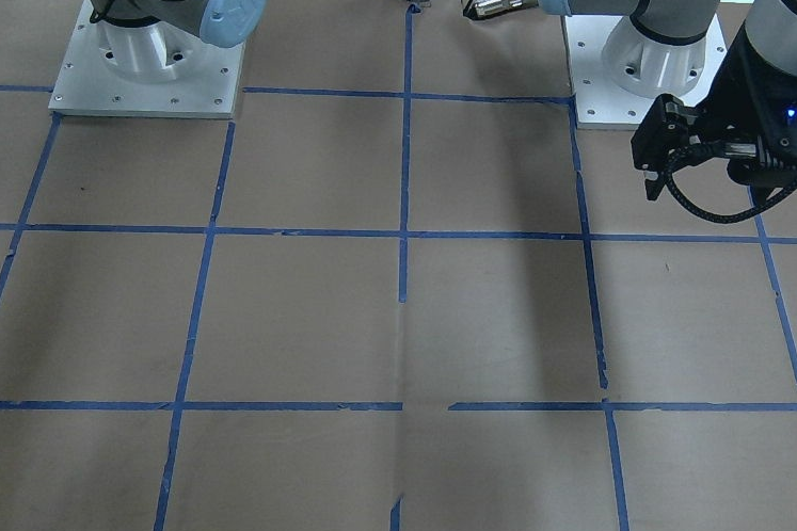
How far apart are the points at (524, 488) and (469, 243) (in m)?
0.33
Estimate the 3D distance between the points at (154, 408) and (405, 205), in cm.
39.9
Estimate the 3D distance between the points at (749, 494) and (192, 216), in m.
0.76
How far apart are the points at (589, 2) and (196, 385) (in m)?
0.68
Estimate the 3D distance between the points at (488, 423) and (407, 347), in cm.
13.6
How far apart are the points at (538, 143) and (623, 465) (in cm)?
46.7
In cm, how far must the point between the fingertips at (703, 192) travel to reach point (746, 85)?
14.9
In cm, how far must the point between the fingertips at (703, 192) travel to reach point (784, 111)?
15.4
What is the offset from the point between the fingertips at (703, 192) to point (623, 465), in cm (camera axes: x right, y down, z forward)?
-2.5, 27.8, 19.8
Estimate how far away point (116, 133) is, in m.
1.03
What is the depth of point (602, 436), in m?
0.84
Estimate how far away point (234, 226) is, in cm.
96.5
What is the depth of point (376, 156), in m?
1.03
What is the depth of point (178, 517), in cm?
77.7
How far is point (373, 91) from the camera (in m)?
1.09
